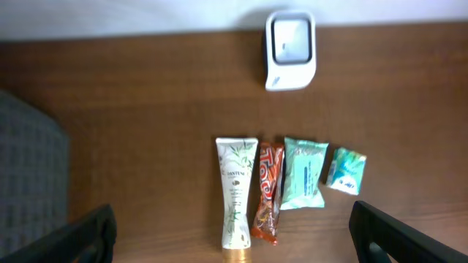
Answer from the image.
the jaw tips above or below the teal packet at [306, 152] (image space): Below.
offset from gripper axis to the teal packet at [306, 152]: Right by 130 millimeters and down by 152 millimeters.
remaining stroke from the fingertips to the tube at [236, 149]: 312 millimeters.
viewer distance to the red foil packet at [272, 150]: 434 millimeters.
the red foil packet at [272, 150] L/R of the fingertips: Right.
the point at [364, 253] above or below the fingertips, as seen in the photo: Below.
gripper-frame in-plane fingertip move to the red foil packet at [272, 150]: Right by 67 millimeters and down by 149 millimeters.
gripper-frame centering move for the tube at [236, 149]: Right by 2 millimeters and down by 150 millimeters.
